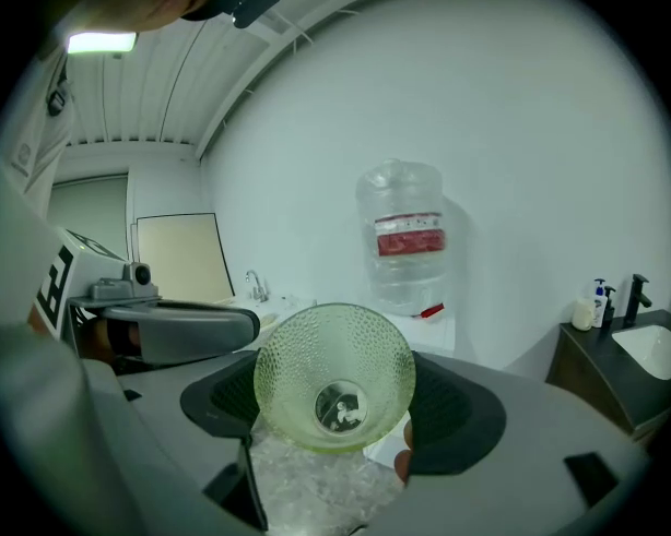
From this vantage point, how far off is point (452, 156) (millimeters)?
459 mm
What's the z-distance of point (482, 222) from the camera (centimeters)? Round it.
45 cm
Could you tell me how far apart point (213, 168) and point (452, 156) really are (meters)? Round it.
2.32 m
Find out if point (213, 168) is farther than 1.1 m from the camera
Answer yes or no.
yes
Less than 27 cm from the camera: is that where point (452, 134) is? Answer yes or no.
no
